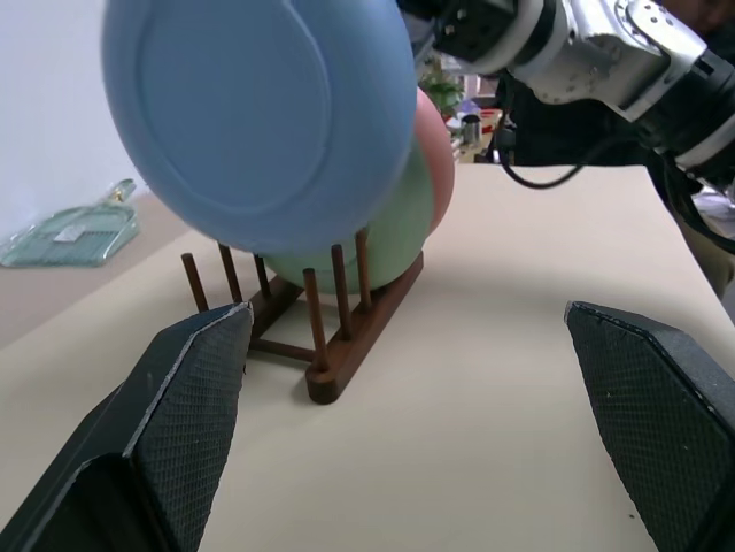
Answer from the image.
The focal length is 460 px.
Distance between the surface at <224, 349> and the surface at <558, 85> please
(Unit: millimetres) 297 millimetres.
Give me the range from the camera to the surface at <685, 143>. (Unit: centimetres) 29.9 centimetres.
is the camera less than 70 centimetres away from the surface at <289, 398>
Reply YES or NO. YES.
